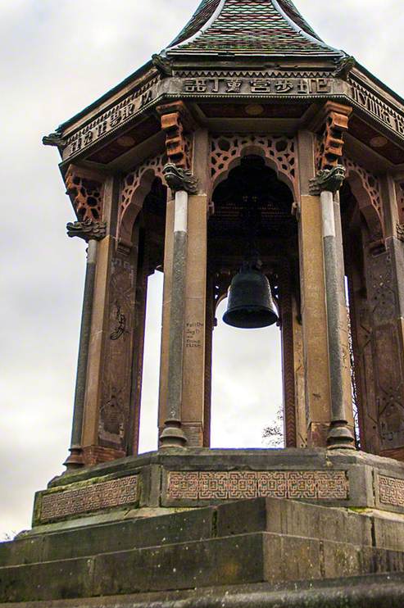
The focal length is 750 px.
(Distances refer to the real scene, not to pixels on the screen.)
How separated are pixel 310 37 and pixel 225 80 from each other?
1.75 metres

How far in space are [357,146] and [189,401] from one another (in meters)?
3.68

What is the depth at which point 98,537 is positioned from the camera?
227 inches

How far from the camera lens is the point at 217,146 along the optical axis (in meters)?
8.21

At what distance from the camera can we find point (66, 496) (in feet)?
22.8

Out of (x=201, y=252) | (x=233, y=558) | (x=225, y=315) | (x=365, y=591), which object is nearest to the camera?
(x=365, y=591)

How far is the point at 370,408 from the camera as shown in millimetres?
8687

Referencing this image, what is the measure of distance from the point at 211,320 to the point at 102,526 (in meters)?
5.28

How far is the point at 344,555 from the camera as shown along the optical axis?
16.2 feet

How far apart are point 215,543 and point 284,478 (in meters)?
1.59

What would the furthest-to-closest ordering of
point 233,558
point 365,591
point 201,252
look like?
point 201,252
point 233,558
point 365,591

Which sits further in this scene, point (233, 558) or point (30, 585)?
point (30, 585)

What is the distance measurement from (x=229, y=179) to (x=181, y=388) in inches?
158

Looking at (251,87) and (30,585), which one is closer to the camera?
(30,585)

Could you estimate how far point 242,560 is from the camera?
4483mm

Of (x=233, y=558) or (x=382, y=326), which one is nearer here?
(x=233, y=558)

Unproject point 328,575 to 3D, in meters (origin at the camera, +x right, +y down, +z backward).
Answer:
(0.80, 1.71, -4.71)

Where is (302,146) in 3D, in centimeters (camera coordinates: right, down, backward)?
(109, -171, -804)

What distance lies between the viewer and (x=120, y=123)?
8396 mm

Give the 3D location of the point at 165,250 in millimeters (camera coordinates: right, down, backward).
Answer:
(-365, -549, -7678)

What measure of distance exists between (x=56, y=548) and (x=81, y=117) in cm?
516

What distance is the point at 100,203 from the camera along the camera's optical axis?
915 centimetres

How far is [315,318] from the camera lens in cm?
724
